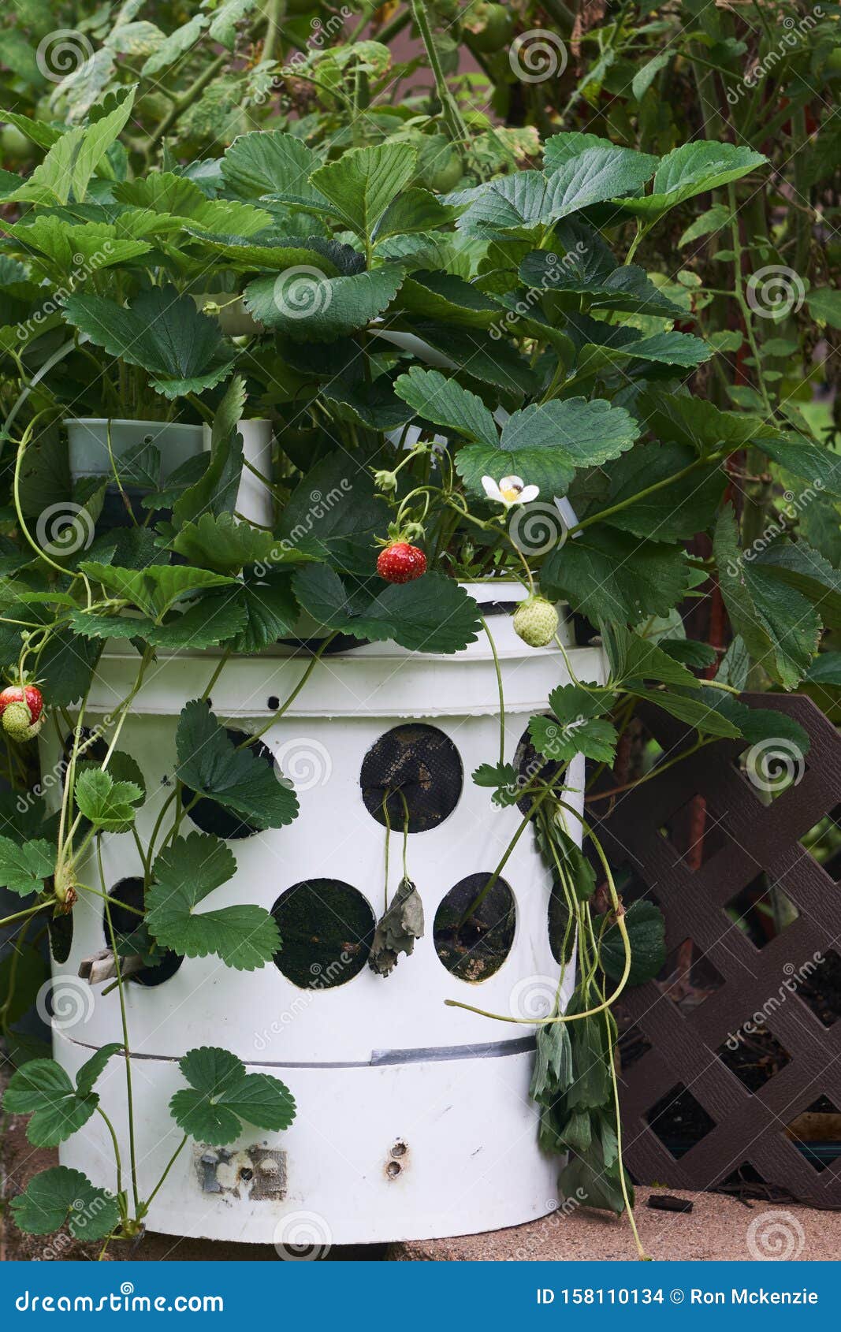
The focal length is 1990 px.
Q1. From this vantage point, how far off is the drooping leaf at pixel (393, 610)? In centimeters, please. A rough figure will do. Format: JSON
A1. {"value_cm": 105}

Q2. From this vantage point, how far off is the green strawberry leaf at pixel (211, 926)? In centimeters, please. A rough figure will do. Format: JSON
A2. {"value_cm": 103}

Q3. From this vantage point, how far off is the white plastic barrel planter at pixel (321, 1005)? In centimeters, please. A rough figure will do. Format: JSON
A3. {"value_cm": 109}

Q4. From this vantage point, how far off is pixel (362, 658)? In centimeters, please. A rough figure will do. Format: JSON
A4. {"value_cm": 107}

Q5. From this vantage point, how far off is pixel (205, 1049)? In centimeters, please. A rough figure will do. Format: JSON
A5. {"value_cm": 107}

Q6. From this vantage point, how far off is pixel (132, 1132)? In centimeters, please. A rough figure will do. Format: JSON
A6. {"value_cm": 108}

